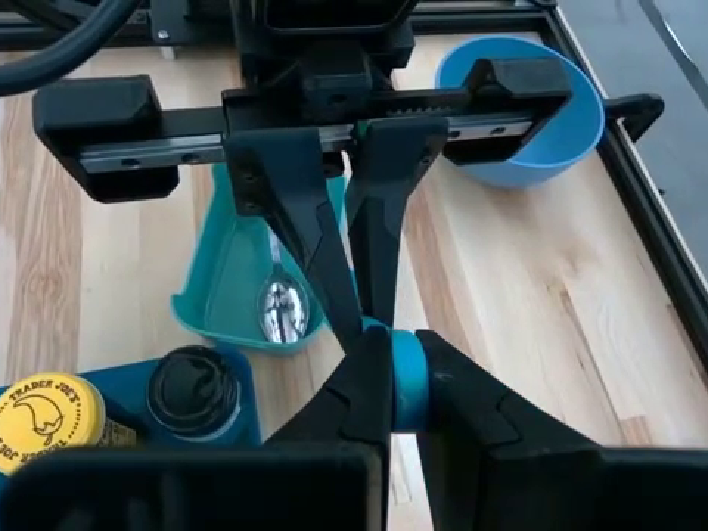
Operator: What distance is the yellow-lidded jar at pixel [39, 421] from the camera at? [mm] Leave out the unit.
Robot: 224
Operator: Next: the spot at [294, 460] or the spot at [236, 114], which is closer to the camera?
Robot: spot at [294, 460]
Operator: What's the depth of the spot at [688, 306] in this frame? [mm] Leave out the unit.
Robot: 409
Operator: Tell me the distance from the camera to the spot at [62, 359]. [mm] Leave out the unit.
Robot: 344
Operator: I want to know how far the yellow-lidded jar at pixel [39, 421] is from the spot at [627, 499]. [mm] Leave out the unit.
Robot: 258
Operator: How far back from the lens is the spot at [140, 425]? [mm] Leave out the unit.
Robot: 293
Operator: Note to self: check how much farther the spot at [701, 347] is from the camera than the spot at [627, 499]. [mm] Leave out the unit.
Robot: 365
Operator: what is distance between the spot at [294, 460] and the spot at [688, 306]
[mm] Leave out the unit.
Robot: 476
